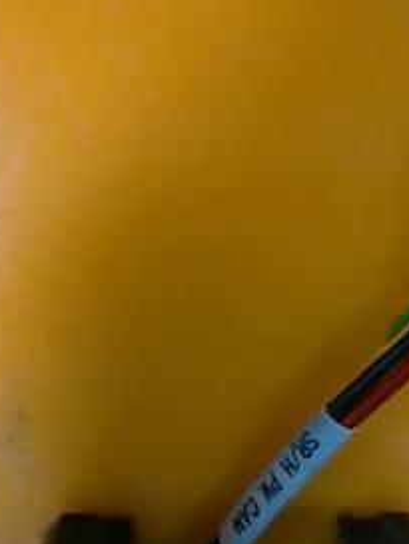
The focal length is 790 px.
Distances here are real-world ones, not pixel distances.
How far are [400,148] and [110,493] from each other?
0.184ft

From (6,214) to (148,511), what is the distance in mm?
43

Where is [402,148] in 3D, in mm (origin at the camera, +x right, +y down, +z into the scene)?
(21, -13, 83)

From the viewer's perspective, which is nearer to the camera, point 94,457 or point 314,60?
point 314,60

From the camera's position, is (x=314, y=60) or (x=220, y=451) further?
(x=220, y=451)

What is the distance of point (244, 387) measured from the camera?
9.7 cm

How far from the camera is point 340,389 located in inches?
3.78

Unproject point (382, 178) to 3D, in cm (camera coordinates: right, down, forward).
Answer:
(1.9, -1.0, 8.4)

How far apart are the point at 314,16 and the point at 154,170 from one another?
0.077ft

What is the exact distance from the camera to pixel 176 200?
8.7 cm

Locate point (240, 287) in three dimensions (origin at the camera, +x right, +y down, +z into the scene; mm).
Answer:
(4, 2, 91)

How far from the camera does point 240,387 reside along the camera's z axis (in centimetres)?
9.7

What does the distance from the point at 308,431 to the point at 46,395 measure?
0.031 metres

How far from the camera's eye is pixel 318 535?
106 mm

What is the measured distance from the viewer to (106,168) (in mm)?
85

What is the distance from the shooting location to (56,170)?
8.6cm

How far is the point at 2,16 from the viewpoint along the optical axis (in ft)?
0.259

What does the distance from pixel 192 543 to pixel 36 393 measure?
0.029m

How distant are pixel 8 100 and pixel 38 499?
0.051 meters

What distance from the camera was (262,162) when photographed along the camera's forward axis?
8.4cm
